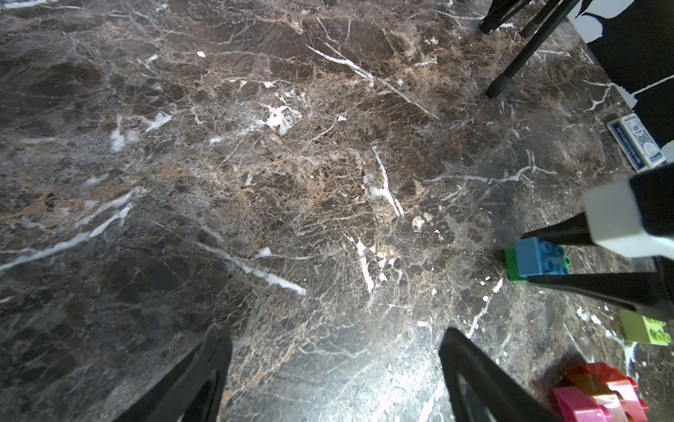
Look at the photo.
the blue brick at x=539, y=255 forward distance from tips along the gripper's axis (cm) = 10.5
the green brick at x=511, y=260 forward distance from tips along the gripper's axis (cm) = 12.9
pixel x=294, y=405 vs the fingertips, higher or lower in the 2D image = lower
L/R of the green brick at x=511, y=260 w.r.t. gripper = right
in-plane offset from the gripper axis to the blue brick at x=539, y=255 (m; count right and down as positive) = 0.184, 0.044
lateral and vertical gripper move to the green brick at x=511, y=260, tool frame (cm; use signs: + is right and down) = 18.4, 6.8
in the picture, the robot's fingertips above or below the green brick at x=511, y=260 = below
